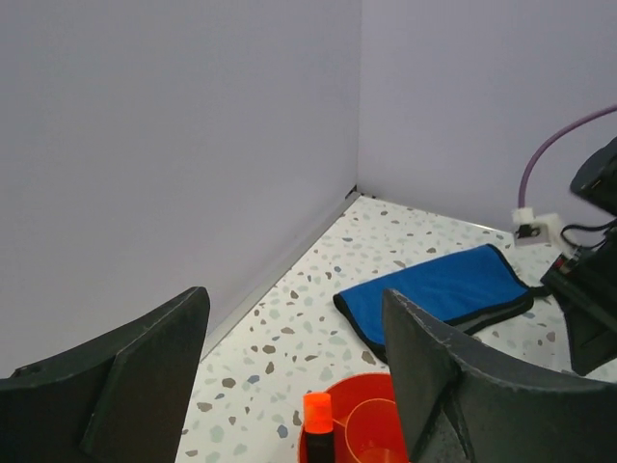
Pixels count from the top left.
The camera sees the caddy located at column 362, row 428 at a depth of 33.5 cm.
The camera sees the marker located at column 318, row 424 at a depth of 34.0 cm.
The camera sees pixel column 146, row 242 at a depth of 42.9 cm.
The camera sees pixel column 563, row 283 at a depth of 39.1 cm.
